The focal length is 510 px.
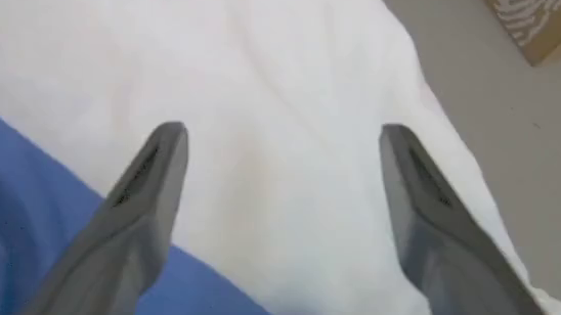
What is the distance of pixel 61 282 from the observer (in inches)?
2.87

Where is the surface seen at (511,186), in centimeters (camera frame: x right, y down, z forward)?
(25.6, 3.2, 56.8)

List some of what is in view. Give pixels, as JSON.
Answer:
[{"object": "garment", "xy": [163, 44]}]

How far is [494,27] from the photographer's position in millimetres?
669

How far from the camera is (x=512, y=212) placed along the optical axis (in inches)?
21.83

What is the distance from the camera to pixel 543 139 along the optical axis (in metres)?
0.601

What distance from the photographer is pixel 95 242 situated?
79mm

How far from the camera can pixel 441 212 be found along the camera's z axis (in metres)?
0.085

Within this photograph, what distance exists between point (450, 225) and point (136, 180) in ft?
0.177

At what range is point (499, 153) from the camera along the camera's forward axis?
1.910 ft

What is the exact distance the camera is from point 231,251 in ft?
0.502

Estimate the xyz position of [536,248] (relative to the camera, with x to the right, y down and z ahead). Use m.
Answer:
(0.268, 0.094, 0.543)
